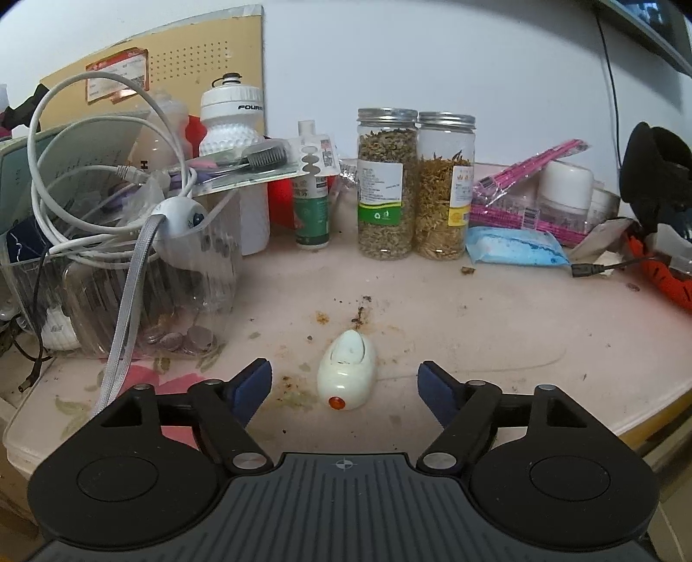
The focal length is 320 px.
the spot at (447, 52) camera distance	359 mm
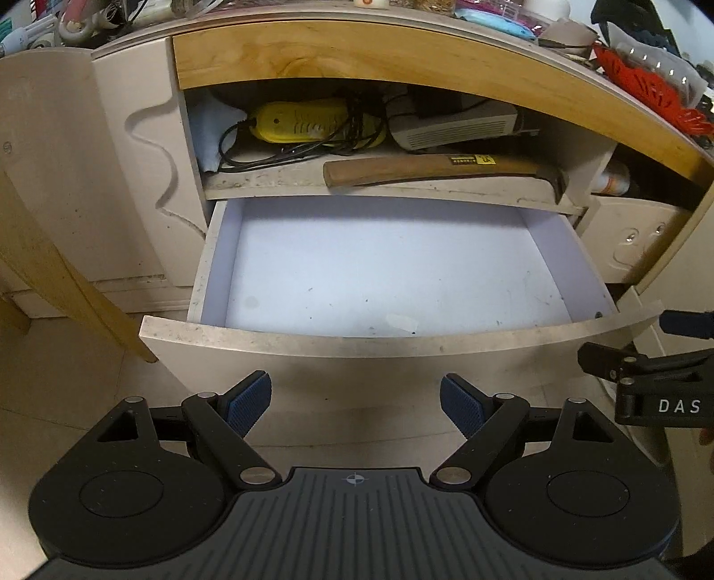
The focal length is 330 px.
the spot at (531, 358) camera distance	254 mm
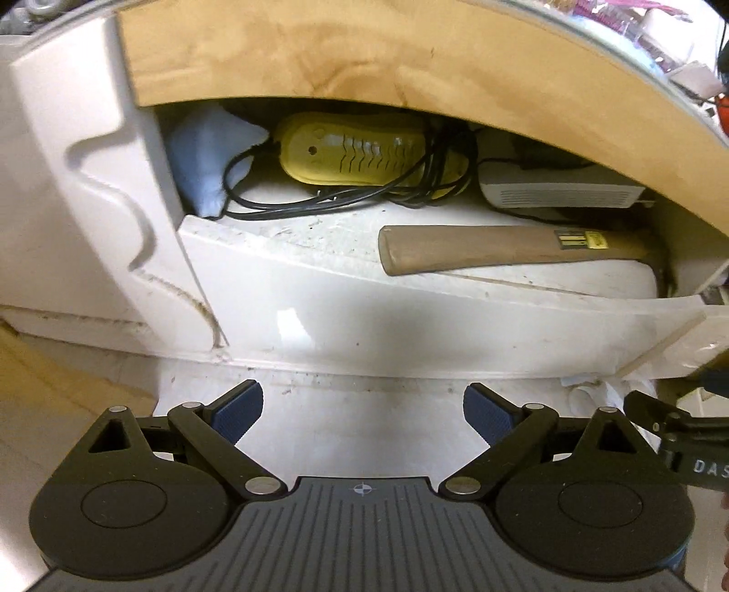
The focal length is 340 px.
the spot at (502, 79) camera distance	96 mm
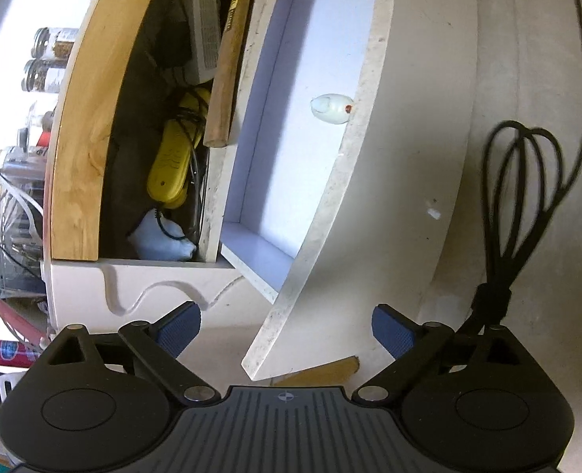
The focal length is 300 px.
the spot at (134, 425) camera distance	46 mm
